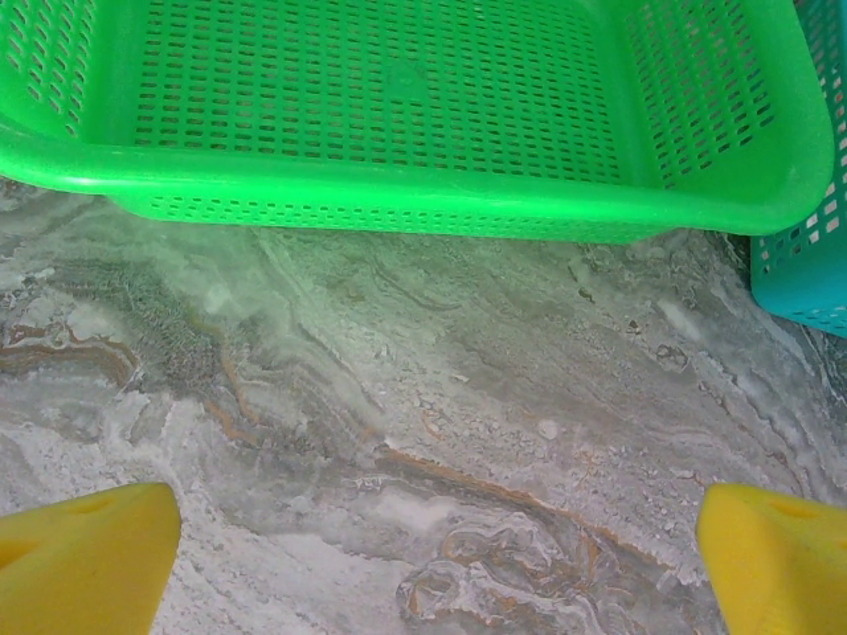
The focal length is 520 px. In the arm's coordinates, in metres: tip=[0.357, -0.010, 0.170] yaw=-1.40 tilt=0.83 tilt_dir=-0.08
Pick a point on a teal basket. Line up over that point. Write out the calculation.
Teal basket: pixel (801, 261)
Going straight down, the gripper lands at: (345, 510)
Gap right in the picture ~ 0.236 m
Gap up in the picture ~ 0.130 m
Picture right, in the arm's axes = (cos(yaw), sin(yaw)) = (cos(-1.40), sin(-1.40)) = (0.170, -0.985)
Picture up, in the arm's axes = (-sin(yaw), cos(yaw)) = (0.985, 0.170)
Move = gap right * picture right + gap up * picture up = 0.236 * (0.170, -0.985) + 0.130 * (0.985, 0.170) = (0.168, -0.210) m
Target = tip + move = (0.357, -0.010) + (0.168, -0.210) = (0.525, -0.220) m
Distance to move = sqrt(0.168**2 + (-0.210)**2) = 0.269 m
Already lined up (within 0.02 m)? 0.269 >= 0.02, so no
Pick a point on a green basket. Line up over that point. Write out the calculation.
Green basket: pixel (575, 119)
Going straight down, the gripper lands at: (345, 510)
Gap right in the picture ~ 0.130 m
Gap up in the picture ~ 0.234 m
Picture right, in the arm's axes = (cos(yaw), sin(yaw)) = (cos(-1.40), sin(-1.40)) = (0.170, -0.985)
Picture up, in the arm's axes = (-sin(yaw), cos(yaw)) = (0.985, 0.170)
Move = gap right * picture right + gap up * picture up = 0.130 * (0.170, -0.985) + 0.234 * (0.985, 0.170) = (0.253, -0.088) m
Target = tip + move = (0.357, -0.010) + (0.253, -0.088) = (0.610, -0.098) m
Distance to move = sqrt(0.253**2 + (-0.088)**2) = 0.268 m
Already lined up (within 0.02 m)? 0.268 >= 0.02, so no
